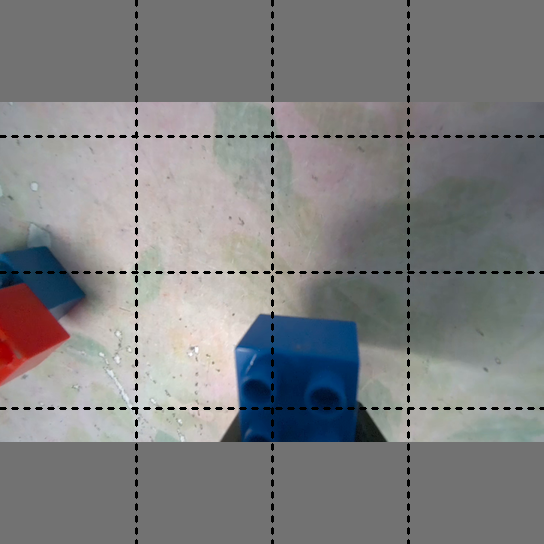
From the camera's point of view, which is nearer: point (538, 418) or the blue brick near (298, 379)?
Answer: blue brick near (298, 379)
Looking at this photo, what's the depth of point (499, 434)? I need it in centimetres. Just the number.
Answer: 11.3
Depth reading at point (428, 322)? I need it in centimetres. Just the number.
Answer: 10.8
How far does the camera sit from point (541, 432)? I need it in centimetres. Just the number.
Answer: 10.8
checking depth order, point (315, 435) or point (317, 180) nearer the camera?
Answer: point (315, 435)
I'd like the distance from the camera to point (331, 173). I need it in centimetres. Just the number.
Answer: 10.3
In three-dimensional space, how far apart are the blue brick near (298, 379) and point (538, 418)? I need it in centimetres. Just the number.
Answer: 13.5
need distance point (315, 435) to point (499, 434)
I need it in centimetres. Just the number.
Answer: 11.8
